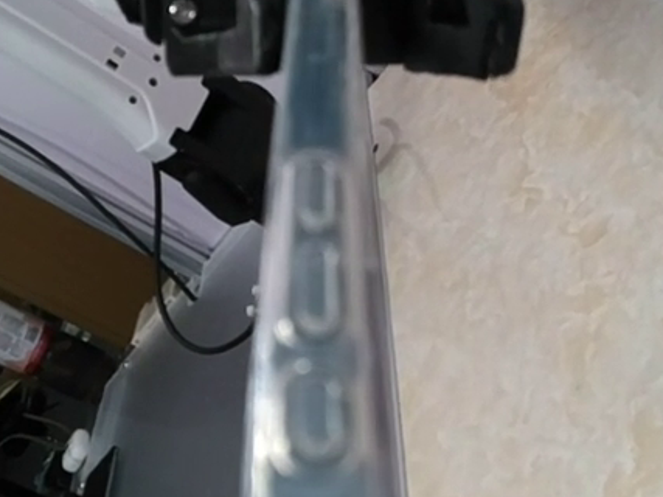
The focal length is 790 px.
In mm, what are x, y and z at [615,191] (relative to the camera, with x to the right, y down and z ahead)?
(134, -27, 361)

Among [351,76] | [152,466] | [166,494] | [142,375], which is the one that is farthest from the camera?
[142,375]

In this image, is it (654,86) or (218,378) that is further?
(218,378)

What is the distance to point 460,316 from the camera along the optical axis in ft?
1.378

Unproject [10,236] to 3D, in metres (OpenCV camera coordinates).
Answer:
(-0.700, -0.028, 1.653)

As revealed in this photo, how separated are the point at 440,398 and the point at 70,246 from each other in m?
1.466

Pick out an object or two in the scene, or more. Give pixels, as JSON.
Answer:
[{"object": "clear plastic phone case", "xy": [317, 370]}]

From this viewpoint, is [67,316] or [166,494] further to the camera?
[67,316]

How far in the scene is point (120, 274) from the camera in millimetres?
1760

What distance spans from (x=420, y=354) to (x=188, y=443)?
11.70 inches

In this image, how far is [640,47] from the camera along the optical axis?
401 mm

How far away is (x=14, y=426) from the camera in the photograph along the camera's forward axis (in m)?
3.088

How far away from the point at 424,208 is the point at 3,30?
11.45 inches

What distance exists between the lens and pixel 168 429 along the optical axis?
71.7 centimetres

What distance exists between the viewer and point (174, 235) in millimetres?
886

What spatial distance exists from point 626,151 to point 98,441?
0.734m

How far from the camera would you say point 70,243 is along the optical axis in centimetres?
171.6

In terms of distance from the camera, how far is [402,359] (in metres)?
0.447
